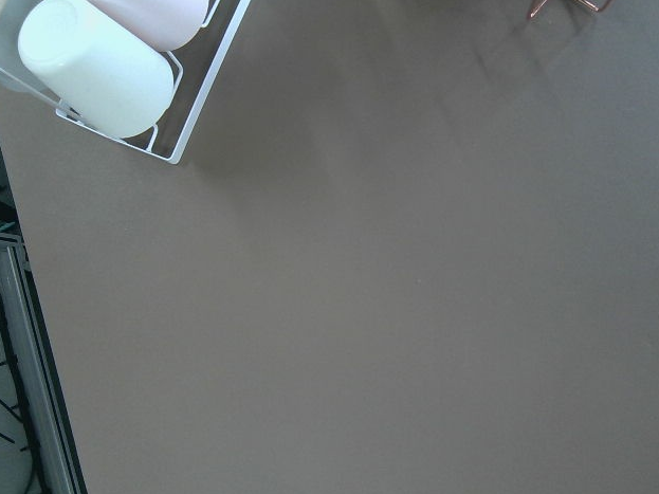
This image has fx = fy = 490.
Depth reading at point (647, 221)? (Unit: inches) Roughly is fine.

16 inches

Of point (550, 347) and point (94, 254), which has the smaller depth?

point (550, 347)

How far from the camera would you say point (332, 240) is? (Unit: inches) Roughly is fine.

17 inches

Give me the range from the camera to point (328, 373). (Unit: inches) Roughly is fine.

17 inches

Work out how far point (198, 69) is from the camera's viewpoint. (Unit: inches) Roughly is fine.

18 inches

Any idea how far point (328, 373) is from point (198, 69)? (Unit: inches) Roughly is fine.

12 inches

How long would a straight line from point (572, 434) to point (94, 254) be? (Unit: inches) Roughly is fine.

17 inches

